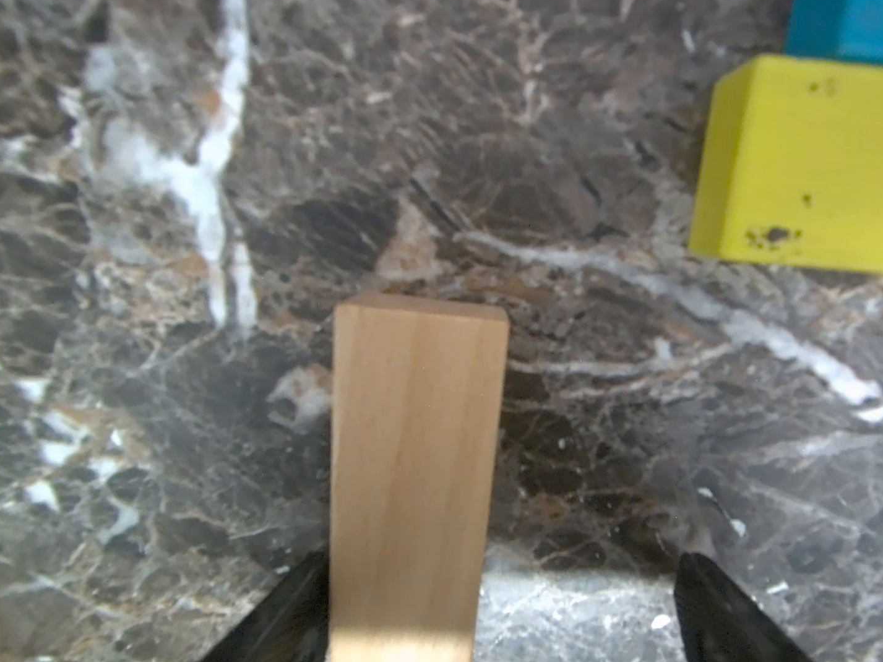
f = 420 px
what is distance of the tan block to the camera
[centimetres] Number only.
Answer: 7.7
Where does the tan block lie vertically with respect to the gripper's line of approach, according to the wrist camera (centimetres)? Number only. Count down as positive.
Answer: -3.0
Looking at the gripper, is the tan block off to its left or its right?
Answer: left
